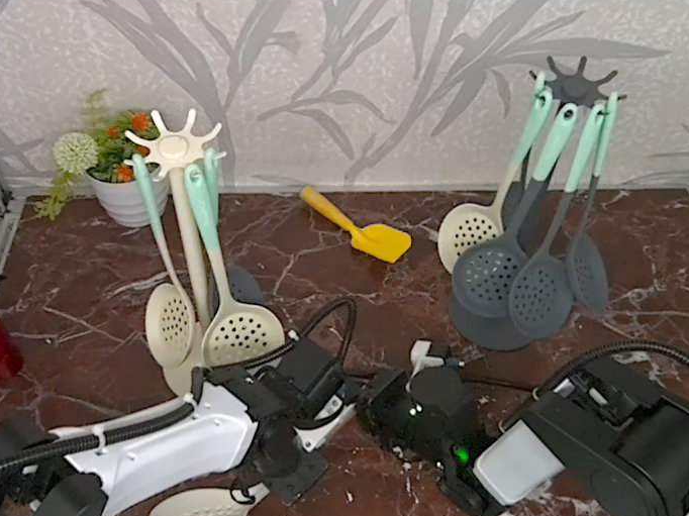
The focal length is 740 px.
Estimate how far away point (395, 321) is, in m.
1.07
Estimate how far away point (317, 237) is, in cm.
117.1
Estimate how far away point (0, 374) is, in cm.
101.6
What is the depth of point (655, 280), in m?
1.12
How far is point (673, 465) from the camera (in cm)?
55.2
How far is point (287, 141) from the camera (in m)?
1.20
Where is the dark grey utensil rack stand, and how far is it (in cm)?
(580, 88), 77.2 cm
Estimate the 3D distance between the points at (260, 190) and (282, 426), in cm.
64.7
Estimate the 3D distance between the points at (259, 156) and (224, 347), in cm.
43.3
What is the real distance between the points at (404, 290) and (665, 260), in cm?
41.0
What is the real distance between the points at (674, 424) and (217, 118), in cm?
80.7
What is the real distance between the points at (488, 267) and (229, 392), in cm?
43.8
